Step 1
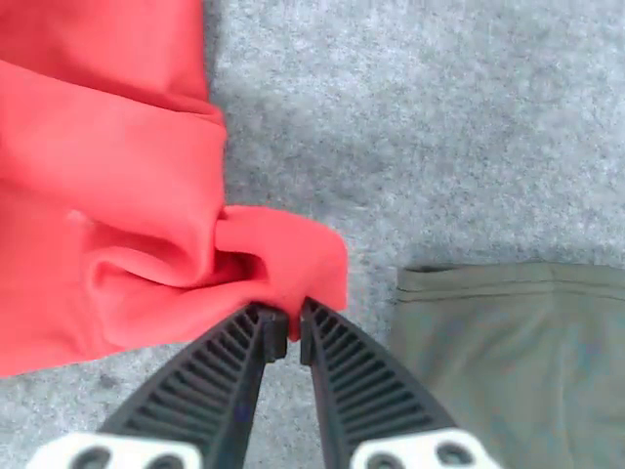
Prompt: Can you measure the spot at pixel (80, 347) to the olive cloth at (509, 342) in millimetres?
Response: Around 236 mm

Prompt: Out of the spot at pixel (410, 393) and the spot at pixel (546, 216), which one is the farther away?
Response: The spot at pixel (546, 216)

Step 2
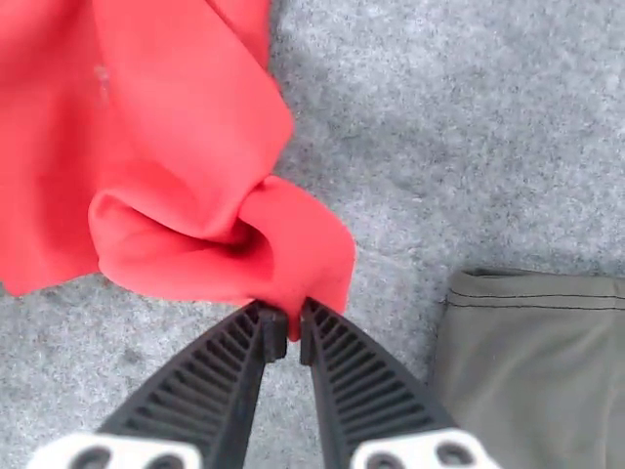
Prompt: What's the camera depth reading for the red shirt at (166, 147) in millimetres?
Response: Around 182 mm

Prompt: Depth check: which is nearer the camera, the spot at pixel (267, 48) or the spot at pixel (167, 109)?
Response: The spot at pixel (167, 109)

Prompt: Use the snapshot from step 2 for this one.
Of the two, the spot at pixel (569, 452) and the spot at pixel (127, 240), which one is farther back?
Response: The spot at pixel (569, 452)

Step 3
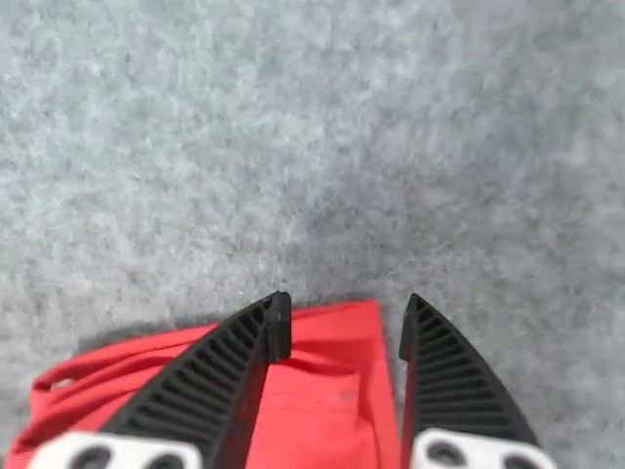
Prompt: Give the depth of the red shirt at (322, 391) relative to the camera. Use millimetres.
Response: Around 141 mm

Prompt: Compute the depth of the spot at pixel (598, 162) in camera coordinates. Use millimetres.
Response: Around 136 mm

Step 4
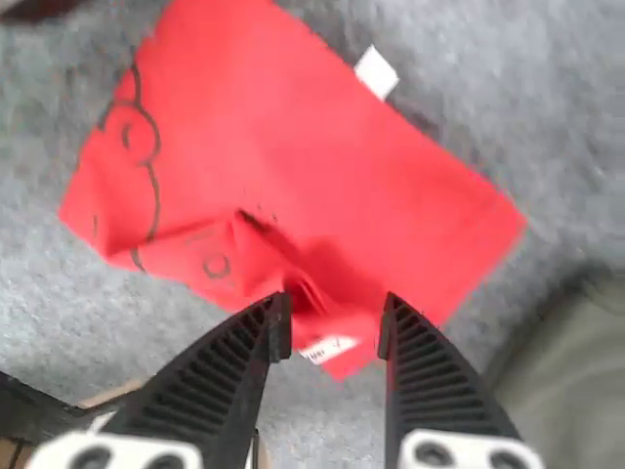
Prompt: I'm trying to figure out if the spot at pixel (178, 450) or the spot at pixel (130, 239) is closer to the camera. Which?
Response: The spot at pixel (178, 450)

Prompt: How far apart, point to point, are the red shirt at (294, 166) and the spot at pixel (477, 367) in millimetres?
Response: Around 163 mm

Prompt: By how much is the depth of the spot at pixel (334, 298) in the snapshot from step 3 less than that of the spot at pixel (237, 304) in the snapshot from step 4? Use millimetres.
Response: 89 mm

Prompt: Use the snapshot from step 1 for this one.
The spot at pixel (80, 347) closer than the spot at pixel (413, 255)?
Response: Yes

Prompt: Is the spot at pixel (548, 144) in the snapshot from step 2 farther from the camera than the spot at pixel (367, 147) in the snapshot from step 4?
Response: Yes

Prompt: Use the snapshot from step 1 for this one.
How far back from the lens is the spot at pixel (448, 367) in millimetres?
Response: Around 252 mm

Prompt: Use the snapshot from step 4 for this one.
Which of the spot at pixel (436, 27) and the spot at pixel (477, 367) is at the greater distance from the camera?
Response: The spot at pixel (477, 367)

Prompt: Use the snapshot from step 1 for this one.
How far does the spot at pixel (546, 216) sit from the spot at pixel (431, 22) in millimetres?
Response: Around 140 mm

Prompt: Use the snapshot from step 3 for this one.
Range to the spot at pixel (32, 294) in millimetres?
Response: Around 136 mm

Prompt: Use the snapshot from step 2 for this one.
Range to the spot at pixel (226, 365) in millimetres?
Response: Around 100 mm

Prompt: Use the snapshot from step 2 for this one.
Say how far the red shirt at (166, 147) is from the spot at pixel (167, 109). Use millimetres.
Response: Around 15 mm

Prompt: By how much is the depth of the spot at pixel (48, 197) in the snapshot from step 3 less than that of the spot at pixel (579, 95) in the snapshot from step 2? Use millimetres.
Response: 114 mm

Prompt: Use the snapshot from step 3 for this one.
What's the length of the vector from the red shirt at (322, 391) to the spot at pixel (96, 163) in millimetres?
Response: Around 98 mm

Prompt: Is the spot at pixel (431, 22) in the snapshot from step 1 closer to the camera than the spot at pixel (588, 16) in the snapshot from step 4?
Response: No

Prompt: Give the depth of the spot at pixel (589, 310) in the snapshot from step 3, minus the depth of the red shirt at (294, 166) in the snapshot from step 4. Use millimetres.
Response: -61 mm

